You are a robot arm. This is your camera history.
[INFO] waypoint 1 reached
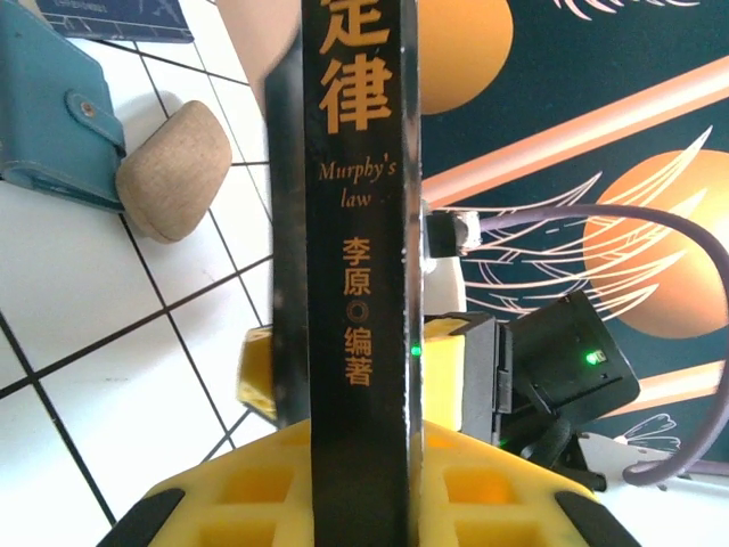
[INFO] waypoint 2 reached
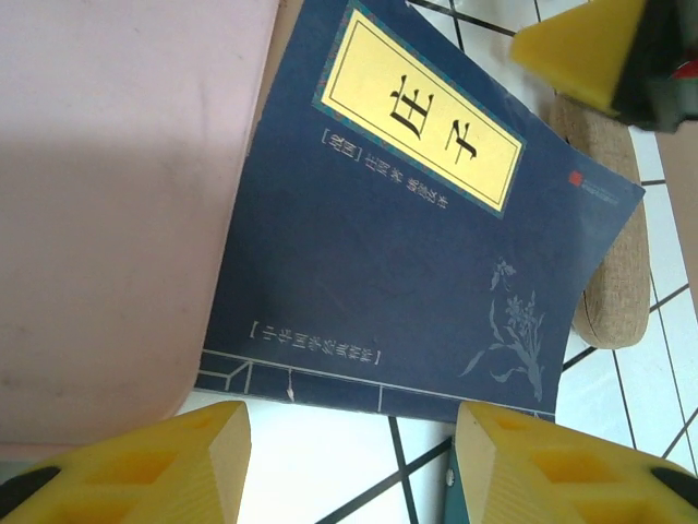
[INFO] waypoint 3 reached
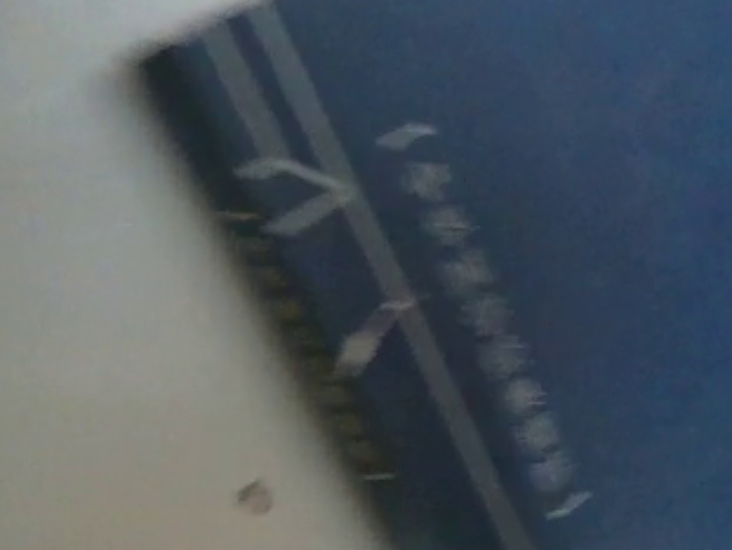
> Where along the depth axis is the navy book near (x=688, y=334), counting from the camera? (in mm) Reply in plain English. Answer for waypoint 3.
Maybe 112 mm.
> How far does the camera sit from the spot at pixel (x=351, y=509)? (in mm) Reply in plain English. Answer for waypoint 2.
It's roughly 145 mm from the lens.
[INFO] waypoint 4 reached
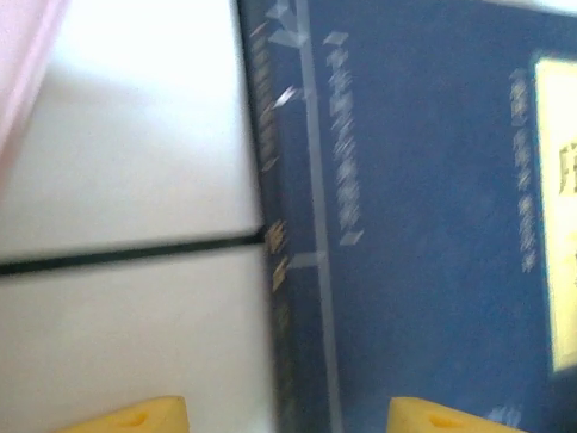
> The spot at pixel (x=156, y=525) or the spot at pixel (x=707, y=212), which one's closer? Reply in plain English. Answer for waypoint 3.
The spot at pixel (x=156, y=525), I think.
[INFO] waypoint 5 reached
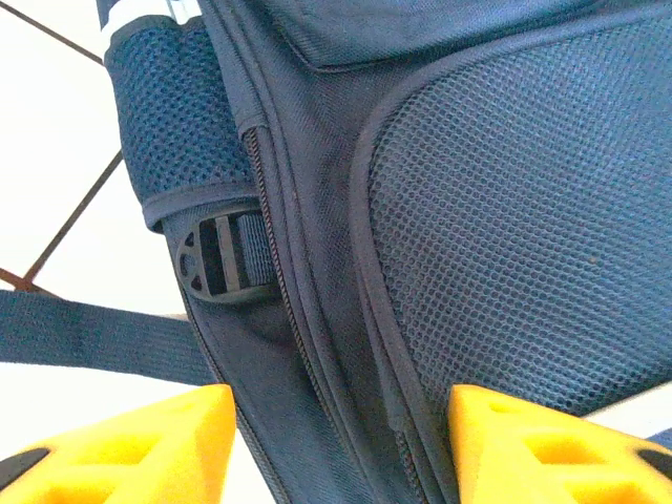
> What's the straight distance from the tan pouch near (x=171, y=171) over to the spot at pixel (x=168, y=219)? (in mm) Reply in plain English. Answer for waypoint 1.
~34 mm
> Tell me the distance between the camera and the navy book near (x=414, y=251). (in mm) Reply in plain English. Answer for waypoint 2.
Somewhere near 155 mm.
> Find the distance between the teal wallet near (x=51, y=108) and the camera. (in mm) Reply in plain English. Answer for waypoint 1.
I'd say 252 mm.
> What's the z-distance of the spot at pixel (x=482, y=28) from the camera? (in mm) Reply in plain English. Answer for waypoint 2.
Depth: 242 mm.
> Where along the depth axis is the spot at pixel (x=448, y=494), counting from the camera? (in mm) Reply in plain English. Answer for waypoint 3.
99 mm, roughly.
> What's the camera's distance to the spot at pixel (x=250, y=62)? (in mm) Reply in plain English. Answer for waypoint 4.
Around 110 mm.
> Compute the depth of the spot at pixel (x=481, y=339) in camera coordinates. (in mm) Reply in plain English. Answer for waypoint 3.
That's 99 mm.
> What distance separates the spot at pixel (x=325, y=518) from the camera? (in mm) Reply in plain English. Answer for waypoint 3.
That's 102 mm.
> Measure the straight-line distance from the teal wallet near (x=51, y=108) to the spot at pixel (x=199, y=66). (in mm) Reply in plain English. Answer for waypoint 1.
237 mm or so.
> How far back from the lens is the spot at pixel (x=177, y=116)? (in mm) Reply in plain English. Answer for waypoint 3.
Depth: 92 mm.
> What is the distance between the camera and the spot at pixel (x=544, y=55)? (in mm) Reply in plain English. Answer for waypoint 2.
Its depth is about 218 mm.
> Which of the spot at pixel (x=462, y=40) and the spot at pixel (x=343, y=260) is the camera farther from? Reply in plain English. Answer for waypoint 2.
That would be the spot at pixel (x=462, y=40).
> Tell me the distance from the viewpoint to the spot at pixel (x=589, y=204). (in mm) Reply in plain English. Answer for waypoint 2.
Maybe 201 mm.
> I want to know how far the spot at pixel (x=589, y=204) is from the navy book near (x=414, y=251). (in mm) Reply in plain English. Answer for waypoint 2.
Approximately 104 mm.
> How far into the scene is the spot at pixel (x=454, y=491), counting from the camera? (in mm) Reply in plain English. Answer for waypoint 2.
Depth: 168 mm.
